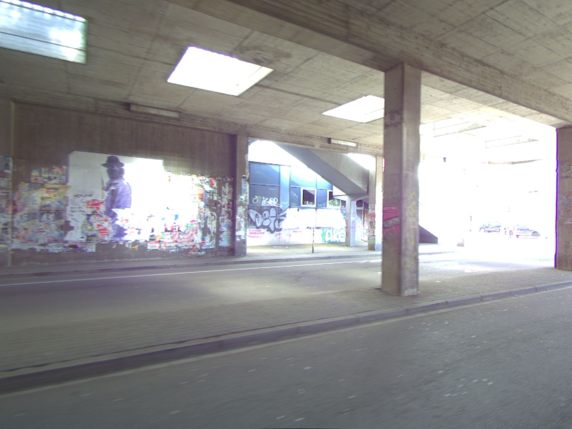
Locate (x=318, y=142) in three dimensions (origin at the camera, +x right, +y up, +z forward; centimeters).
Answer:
(144, 300, 1527)

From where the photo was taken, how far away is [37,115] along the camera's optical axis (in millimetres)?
10629

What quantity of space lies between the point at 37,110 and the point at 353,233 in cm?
1586

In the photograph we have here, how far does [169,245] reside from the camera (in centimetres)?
1243

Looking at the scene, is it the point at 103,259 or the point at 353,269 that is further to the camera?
the point at 103,259

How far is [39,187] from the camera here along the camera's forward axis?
418 inches

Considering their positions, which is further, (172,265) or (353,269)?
(172,265)

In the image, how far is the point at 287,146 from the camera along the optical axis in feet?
53.7

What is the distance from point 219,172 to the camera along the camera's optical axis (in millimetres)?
13280

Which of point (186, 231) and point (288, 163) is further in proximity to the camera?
point (288, 163)

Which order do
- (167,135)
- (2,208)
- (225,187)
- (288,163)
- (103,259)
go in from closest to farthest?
(2,208)
(103,259)
(167,135)
(225,187)
(288,163)

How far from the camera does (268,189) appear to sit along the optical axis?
18.2m

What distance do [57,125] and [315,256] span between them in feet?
31.2

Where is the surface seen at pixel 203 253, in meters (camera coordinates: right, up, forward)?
(-3.00, -1.37, 12.98)

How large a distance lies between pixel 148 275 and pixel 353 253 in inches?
337

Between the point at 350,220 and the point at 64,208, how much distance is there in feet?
41.9

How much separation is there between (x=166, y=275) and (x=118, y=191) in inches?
159

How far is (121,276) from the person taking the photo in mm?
8986

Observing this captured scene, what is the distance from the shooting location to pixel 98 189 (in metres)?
11.4

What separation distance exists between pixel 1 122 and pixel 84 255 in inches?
163

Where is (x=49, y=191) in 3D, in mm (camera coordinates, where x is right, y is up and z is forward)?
(-7008, 648, 10771)

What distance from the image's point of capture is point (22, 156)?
1045 centimetres

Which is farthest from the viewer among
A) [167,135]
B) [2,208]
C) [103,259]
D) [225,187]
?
[225,187]
